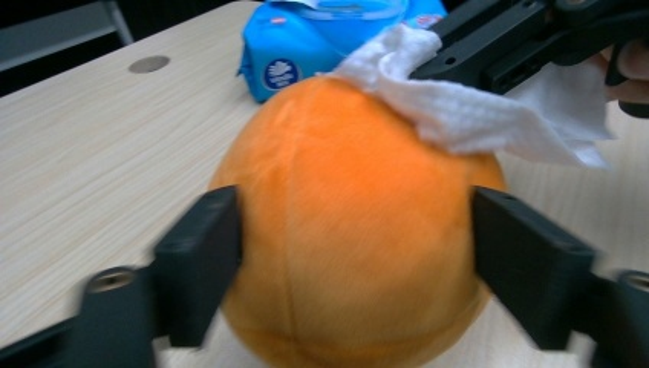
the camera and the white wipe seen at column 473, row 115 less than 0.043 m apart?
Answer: no
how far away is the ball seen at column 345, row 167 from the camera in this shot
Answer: approx. 0.082 m
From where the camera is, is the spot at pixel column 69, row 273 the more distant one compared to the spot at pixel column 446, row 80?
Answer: yes
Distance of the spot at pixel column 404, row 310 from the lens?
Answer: approx. 0.079 m
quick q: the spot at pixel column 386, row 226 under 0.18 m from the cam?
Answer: yes
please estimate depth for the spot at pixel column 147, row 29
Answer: approx. 1.774 m
